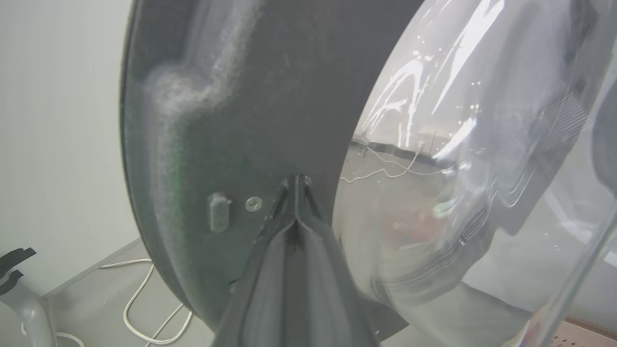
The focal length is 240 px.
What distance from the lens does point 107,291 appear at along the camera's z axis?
0.689 meters

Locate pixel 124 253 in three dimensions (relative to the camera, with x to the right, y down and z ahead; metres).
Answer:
(-0.649, 0.314, 0.823)

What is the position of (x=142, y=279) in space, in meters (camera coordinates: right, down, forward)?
(-0.511, 0.355, 0.721)

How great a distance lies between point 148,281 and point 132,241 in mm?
184

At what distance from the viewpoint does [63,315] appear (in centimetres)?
62.3

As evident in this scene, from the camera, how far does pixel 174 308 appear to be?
2.037 feet

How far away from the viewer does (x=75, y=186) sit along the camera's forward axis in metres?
0.624

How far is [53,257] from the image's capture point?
2.088 feet

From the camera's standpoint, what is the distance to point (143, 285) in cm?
69.8

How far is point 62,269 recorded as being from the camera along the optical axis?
672 mm

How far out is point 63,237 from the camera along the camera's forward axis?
645mm

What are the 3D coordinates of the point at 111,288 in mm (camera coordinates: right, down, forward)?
(-599, 378, 697)

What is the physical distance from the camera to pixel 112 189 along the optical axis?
704 mm
